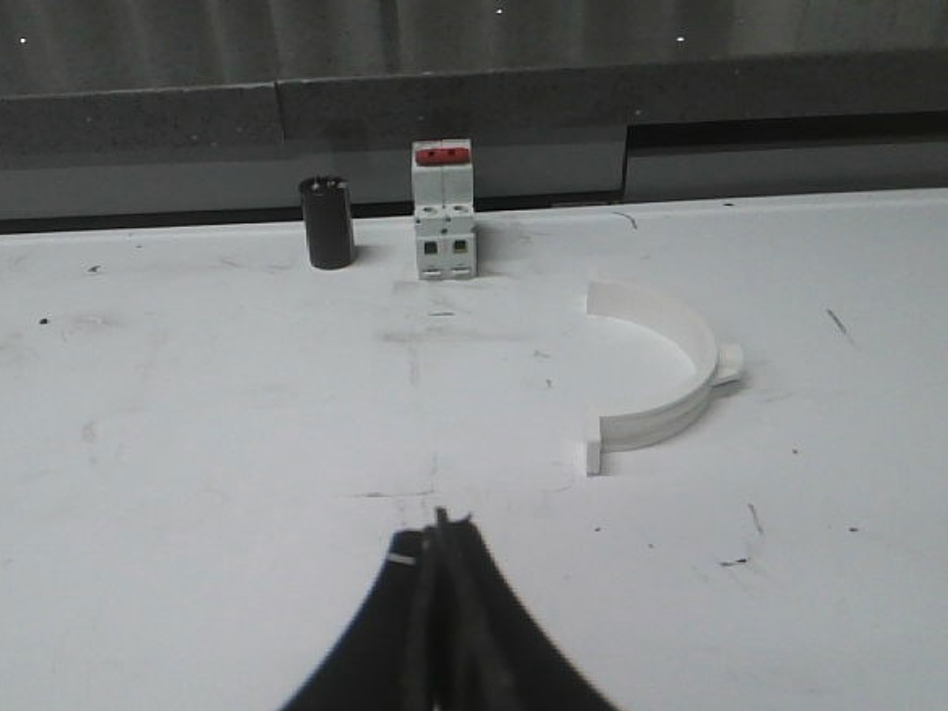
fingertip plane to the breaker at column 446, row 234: 15 in
